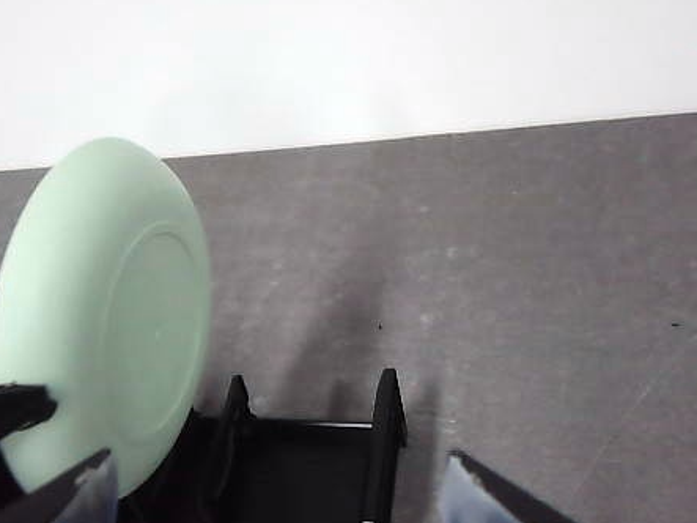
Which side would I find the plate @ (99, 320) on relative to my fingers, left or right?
left

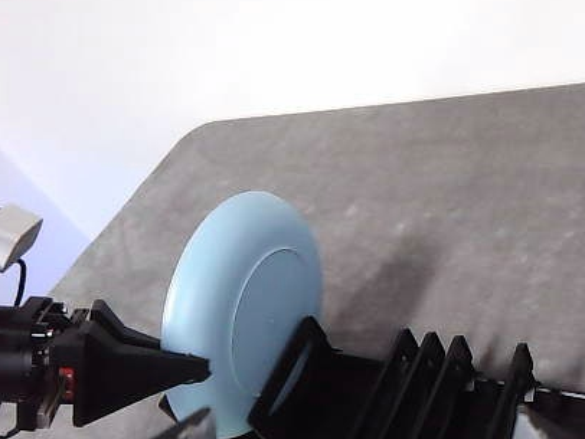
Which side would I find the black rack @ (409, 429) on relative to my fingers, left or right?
right

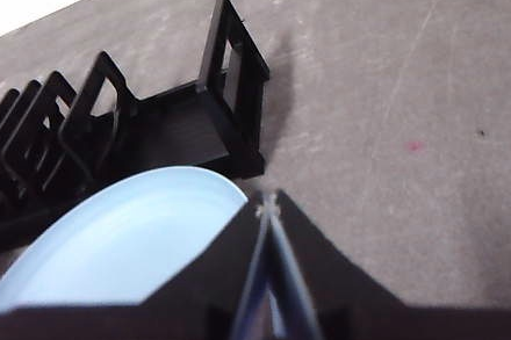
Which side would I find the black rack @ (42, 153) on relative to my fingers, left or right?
left

